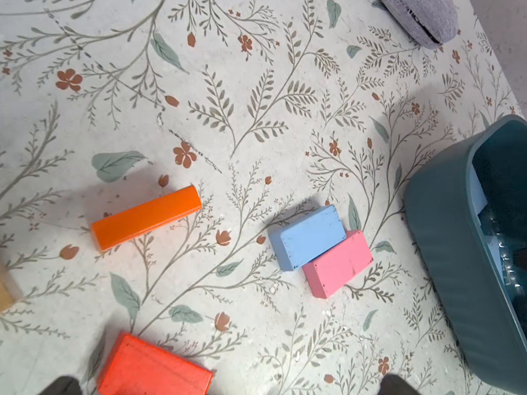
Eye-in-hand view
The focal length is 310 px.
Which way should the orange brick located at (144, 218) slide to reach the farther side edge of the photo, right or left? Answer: Right
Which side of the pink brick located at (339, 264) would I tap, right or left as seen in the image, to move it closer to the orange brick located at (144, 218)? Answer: Right
